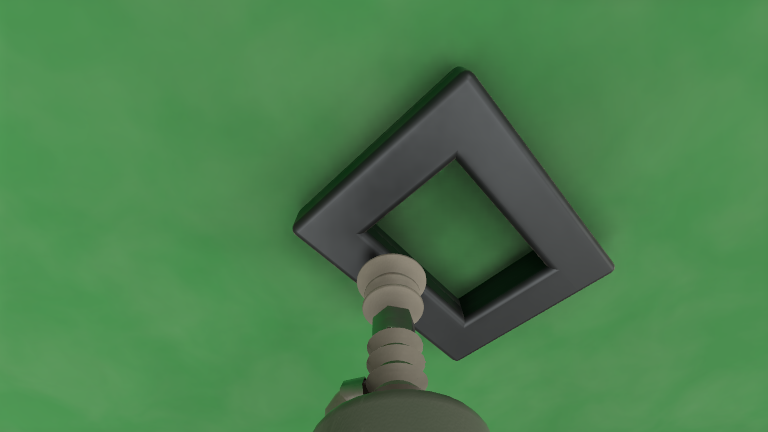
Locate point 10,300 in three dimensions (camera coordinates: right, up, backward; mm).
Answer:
(-170, -38, -155)

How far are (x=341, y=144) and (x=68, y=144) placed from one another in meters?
0.096

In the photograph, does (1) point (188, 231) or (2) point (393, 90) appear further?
(1) point (188, 231)

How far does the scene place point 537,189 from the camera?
114 mm

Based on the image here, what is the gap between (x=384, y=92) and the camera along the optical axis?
0.114 meters

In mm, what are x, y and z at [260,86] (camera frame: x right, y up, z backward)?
(-41, 43, -112)

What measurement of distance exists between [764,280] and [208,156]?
0.247m

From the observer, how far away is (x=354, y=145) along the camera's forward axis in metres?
0.122

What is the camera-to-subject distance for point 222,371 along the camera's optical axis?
18.1 cm

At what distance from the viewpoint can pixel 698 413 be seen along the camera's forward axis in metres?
0.208

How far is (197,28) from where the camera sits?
0.104 metres

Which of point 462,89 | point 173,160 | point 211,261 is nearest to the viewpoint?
point 462,89

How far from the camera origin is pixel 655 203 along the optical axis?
13.6cm

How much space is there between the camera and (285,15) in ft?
0.336

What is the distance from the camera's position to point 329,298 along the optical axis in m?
0.158

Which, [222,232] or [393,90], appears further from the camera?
[222,232]

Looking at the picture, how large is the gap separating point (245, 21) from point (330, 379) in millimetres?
170

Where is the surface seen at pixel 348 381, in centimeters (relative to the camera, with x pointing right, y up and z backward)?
(-0.9, -4.3, -8.9)

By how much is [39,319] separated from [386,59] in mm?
198

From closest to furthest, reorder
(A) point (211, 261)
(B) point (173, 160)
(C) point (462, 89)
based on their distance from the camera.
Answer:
1. (C) point (462, 89)
2. (B) point (173, 160)
3. (A) point (211, 261)

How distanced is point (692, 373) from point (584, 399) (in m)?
0.059

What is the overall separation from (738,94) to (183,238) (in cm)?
21.1

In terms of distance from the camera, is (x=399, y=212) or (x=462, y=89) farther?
(x=399, y=212)
